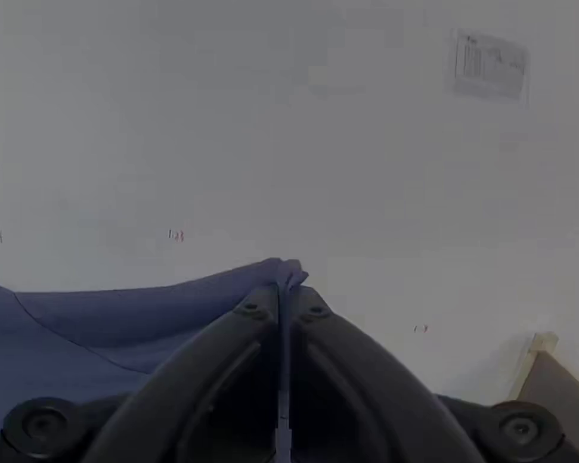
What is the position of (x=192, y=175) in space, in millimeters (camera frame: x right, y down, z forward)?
(-220, -121, 739)

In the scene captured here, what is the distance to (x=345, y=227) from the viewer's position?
73.9 cm

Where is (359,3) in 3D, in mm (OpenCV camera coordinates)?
(162, -499, 621)

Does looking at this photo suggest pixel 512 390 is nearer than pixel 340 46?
No

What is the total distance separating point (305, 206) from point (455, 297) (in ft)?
1.404

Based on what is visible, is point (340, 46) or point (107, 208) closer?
point (340, 46)

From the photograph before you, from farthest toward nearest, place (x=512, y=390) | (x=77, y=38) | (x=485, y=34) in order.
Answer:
(x=512, y=390) > (x=77, y=38) > (x=485, y=34)

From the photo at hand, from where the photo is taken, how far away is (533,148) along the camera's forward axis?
0.667 m

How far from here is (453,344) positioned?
787mm

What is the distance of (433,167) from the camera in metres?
0.696

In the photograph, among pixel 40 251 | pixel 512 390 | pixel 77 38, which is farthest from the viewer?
pixel 40 251

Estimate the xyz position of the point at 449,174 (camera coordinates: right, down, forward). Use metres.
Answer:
(0.359, -0.112, 0.697)

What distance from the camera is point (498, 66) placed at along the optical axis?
2.064 feet

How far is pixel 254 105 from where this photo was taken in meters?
0.694

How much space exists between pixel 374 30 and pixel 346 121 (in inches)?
8.66

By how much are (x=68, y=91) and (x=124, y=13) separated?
0.258 meters

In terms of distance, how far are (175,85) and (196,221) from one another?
0.318 meters

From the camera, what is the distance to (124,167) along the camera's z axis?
0.749m

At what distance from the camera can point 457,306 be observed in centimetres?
76.4

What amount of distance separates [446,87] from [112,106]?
0.799 meters

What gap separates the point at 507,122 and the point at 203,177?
2.361 feet

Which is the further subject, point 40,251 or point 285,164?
point 40,251

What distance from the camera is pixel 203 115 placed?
0.707 m
